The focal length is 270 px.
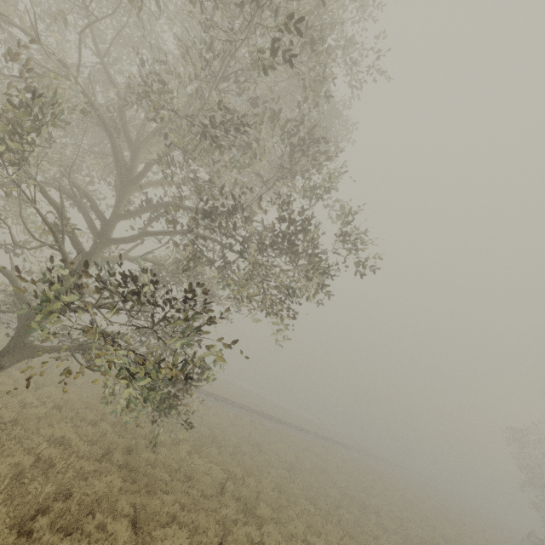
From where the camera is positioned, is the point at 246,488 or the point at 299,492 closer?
the point at 246,488

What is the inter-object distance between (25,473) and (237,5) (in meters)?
10.8

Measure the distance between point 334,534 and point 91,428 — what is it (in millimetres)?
11120

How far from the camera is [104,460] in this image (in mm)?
9641

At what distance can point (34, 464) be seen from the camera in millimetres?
7660

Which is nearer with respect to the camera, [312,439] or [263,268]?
[263,268]

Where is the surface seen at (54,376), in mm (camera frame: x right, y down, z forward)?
(-10985, 5267, 13758)

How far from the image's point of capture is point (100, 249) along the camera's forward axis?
895 cm

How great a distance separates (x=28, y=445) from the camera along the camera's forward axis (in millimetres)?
7863

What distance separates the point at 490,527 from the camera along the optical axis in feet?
106

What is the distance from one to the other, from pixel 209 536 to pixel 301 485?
369 inches

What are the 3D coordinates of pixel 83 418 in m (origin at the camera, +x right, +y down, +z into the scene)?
(-7.98, 6.18, 11.52)

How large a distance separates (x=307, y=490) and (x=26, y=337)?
15.8m

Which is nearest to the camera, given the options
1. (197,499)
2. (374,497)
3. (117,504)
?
(117,504)

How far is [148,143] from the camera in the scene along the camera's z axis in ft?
31.1

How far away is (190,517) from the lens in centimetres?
838

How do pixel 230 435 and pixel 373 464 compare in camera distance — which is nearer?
pixel 230 435

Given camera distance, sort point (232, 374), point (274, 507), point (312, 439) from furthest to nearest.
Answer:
point (232, 374) → point (312, 439) → point (274, 507)

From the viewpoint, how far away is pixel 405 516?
19828 mm
